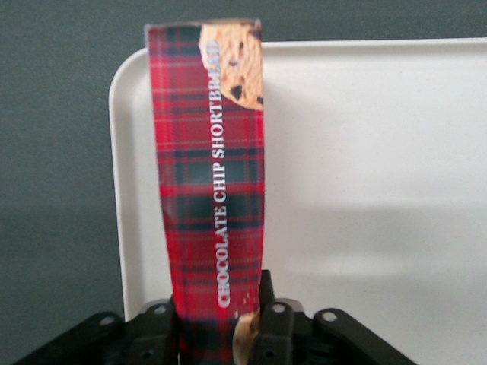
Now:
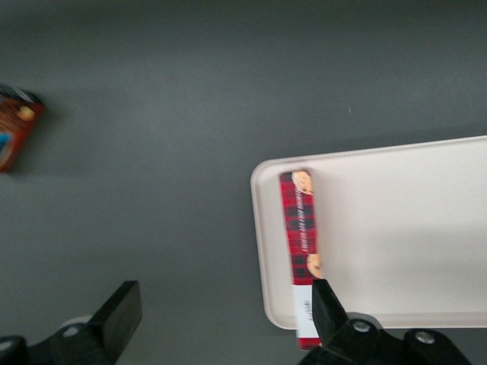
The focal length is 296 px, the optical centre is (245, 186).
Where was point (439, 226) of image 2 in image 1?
out of view
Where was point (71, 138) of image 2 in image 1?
out of view
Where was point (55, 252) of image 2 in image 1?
out of view
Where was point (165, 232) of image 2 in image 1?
out of view
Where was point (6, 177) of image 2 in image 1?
out of view
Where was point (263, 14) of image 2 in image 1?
out of view
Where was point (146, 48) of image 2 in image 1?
out of view
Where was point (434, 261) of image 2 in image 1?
out of view
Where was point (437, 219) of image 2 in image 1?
out of view
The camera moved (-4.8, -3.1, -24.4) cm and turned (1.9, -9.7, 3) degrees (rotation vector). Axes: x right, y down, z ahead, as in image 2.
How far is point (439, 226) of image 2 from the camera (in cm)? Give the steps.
Match in image 1: out of view, so can't triangulate
Depth ≈ 40.1 cm
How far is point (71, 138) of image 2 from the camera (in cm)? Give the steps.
Match in image 1: out of view, so can't triangulate
Depth ≈ 48.1 cm
